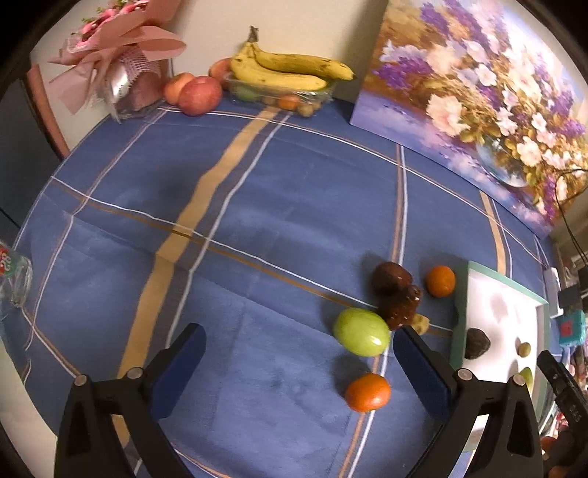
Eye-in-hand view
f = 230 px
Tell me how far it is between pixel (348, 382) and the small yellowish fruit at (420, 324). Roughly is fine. 9 cm.
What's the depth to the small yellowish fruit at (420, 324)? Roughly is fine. 19 cm.
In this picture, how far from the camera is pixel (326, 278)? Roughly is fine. 22 cm.
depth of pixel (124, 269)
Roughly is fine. 19 cm.
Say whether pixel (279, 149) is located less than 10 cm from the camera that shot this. No.
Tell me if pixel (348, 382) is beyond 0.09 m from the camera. Yes.
